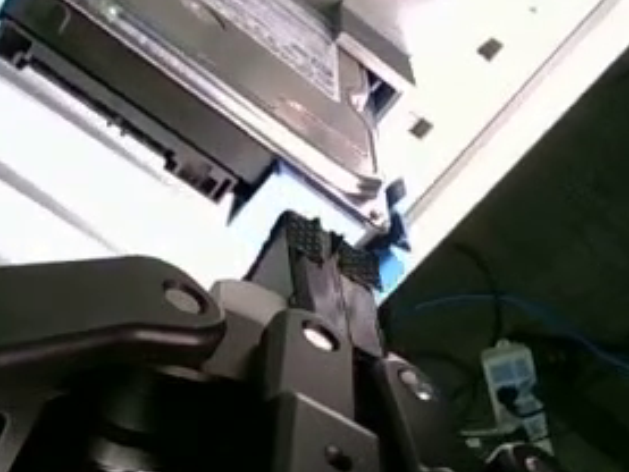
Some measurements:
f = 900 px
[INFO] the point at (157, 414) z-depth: 0.107 m.
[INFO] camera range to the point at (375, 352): 0.134 m.
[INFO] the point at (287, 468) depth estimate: 0.086 m.
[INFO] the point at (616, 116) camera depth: 1.238 m.
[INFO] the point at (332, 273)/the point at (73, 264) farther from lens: The point at (332, 273).
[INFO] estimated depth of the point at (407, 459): 0.109 m.
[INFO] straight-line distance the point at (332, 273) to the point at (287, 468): 0.072 m.
